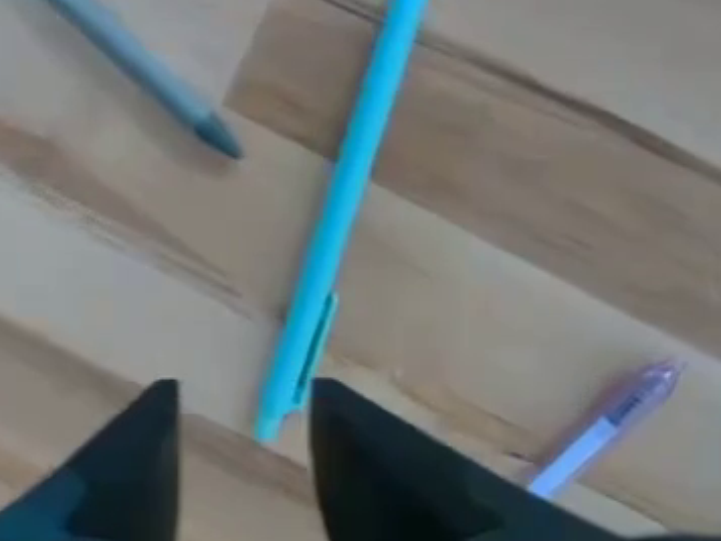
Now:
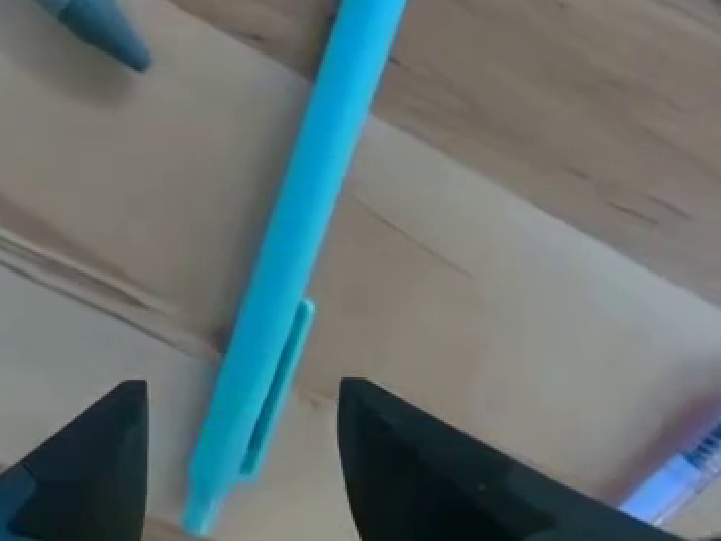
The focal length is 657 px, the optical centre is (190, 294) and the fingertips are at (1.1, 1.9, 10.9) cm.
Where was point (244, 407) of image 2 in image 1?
[292, 361]
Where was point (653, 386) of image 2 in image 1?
[578, 364]
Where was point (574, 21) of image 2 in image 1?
[503, 131]
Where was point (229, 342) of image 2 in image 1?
[286, 318]
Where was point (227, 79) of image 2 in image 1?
[285, 163]
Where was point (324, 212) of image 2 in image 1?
[341, 241]
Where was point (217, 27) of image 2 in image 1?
[279, 134]
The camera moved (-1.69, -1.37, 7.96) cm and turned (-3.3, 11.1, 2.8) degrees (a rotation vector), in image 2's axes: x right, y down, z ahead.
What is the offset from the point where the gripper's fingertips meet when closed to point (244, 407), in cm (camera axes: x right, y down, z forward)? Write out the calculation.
Same point in image 1: (292, 361)
Lens distortion: small
Corrected for the turn = (292, 361) rotated by (3.3, -11.1, -2.8) degrees = (166, 320)
Parallax in y = 320 - 407 = -87 px
Pixels from centre = 320 - 294 = 26 px
Depth = (focal length × move down - pixels from centre × move ahead) / parallax = (657 × (-1.37) - 26 × 7.96) / (-87) = (-900.09 - 206.96) / (-87) = -1107.05 / (-87) = 12.7 cm
Right of the camera = (x - centre x) × depth / focal length = (244 - 190) × 12.7 / 657 = 1.0 cm
Down from the camera = (y - centre y) × depth / focal length = (407 - 294) × 12.7 / 657 = 2.2 cm
From the fingertips = (right, down, depth) - fingertips = (1.0, 2.2, 12.7) - (1.1, 1.9, 10.9) = (-0.1, 0.3, 1.8) cm
If I closed now, would that point be between the fingertips? no
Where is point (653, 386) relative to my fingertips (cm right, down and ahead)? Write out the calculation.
Same point in image 1: (578, 364)
Lens distortion: small
Corrected for the turn = (578, 364) rotated by (3.3, -11.1, -2.8) degrees = (423, 307)
Parallax in x = 423 - 653 = -230 px
Pixels from centre = 423 - 190 = 233 px
Depth = (focal length × move right - pixels from centre × move ahead) / parallax = (657 × (-1.69) - 233 × 7.96) / (-230) = (-1110.33 - 1854.68) / (-230) = -2965.01 / (-230) = 12.9 cm
Right of the camera = (x - centre x) × depth / focal length = (653 - 190) × 12.9 / 657 = 9.1 cm
Down from the camera = (y - centre y) × depth / focal length = (386 - 294) × 12.9 / 657 = 1.8 cm
From the fingertips = (right, down, depth) - fingertips = (9.1, 1.8, 12.9) - (1.1, 1.9, 10.9) = (8.0, -0.1, 2.0) cm
If I closed now, would that point be between the fingertips? no
